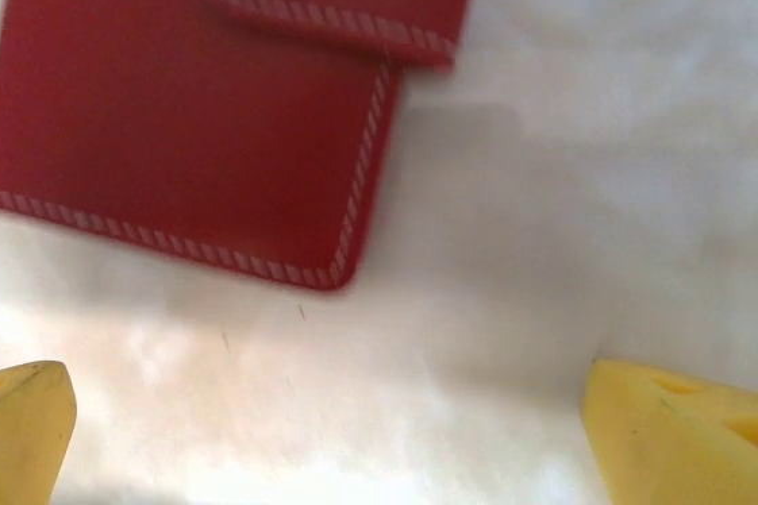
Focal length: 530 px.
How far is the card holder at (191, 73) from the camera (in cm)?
9.8
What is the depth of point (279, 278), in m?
0.09
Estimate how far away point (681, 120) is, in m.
0.09
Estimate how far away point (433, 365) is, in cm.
10.0
